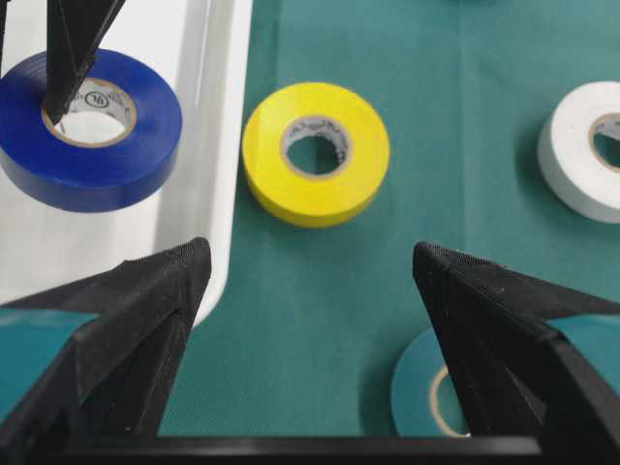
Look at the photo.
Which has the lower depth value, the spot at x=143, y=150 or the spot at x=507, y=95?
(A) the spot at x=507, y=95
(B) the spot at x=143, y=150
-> (B)
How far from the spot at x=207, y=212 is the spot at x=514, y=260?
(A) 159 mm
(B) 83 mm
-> (A)
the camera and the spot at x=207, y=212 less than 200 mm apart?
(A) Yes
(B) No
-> (B)
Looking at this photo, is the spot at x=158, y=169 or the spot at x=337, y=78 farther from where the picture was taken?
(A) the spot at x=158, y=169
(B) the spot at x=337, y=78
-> (B)
